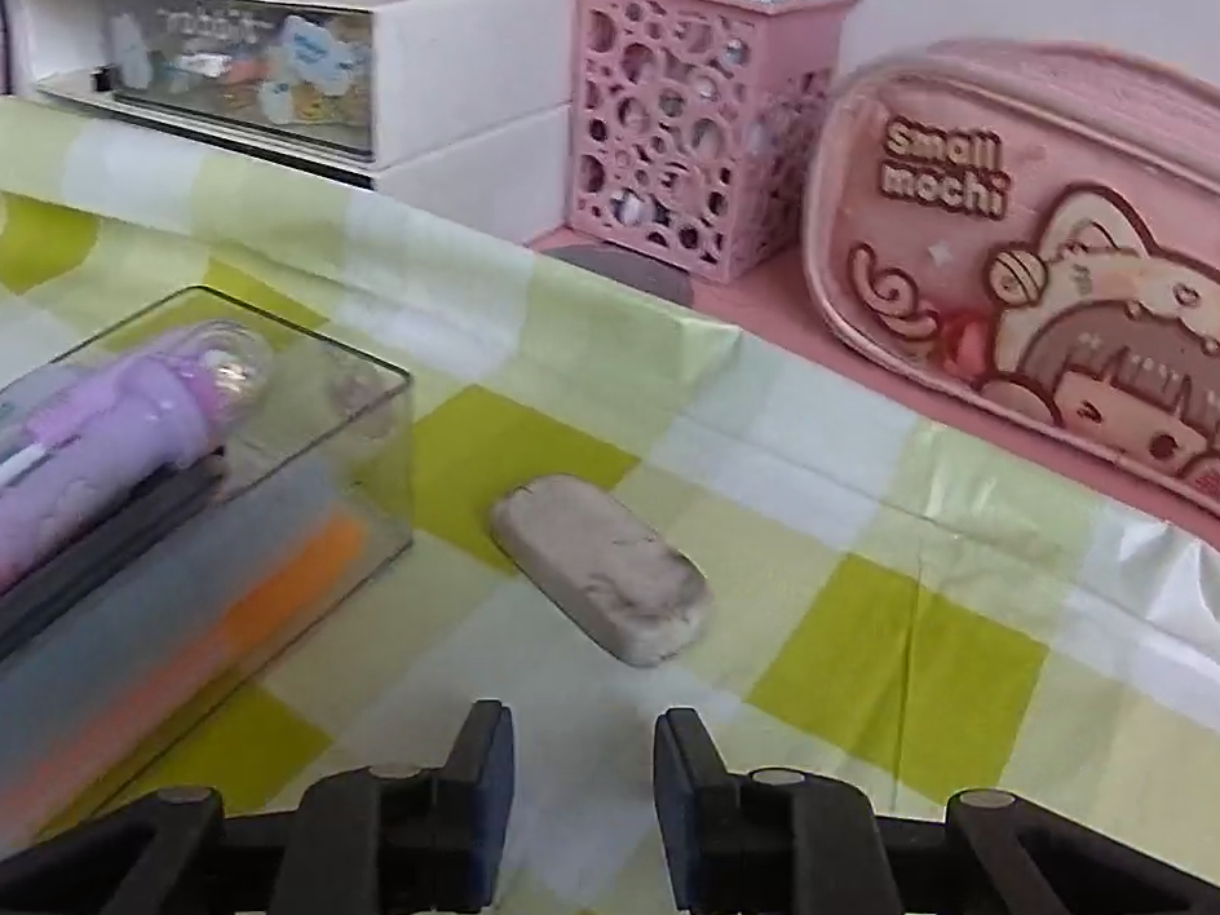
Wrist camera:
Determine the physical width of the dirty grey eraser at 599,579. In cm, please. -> 2.7 cm
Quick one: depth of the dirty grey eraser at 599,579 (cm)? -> 19.5 cm
